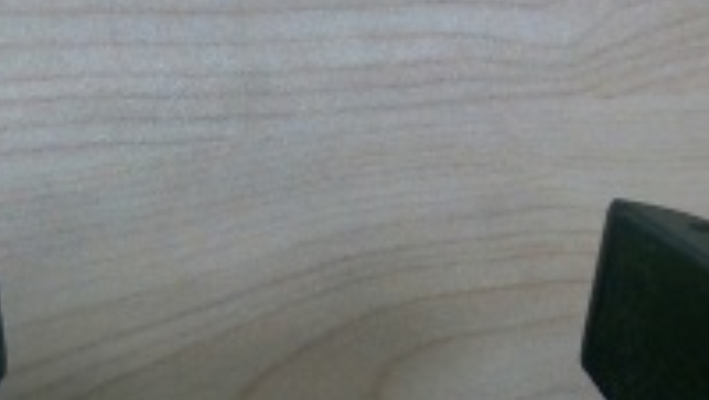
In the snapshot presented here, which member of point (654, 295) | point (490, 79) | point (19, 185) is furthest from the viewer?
point (490, 79)

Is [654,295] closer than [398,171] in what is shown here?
Yes

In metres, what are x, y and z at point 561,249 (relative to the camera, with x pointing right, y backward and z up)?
(0.034, -0.136, -0.009)

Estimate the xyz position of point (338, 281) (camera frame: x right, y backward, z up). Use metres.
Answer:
(-0.003, -0.124, -0.013)

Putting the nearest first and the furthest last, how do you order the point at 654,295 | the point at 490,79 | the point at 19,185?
1. the point at 654,295
2. the point at 19,185
3. the point at 490,79

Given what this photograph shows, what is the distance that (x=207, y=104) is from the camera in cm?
12.7

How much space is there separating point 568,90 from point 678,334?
0.07 metres

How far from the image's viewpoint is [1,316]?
0.10 meters

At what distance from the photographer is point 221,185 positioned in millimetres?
124

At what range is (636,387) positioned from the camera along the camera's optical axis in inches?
3.86

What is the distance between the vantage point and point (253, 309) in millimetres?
119

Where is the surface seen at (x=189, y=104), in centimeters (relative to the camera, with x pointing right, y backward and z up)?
(-2.8, -12.7, 1.6)

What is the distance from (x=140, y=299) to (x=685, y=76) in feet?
0.35

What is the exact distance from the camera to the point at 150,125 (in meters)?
0.12

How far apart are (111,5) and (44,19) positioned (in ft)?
0.04

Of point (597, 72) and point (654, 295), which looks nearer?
point (654, 295)

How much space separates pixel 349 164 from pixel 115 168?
39mm

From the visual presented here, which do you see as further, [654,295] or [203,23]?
[203,23]

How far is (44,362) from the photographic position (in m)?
0.11

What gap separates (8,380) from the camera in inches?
4.20

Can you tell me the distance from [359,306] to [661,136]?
65mm

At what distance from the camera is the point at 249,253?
0.400ft

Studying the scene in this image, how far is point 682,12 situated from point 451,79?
50mm
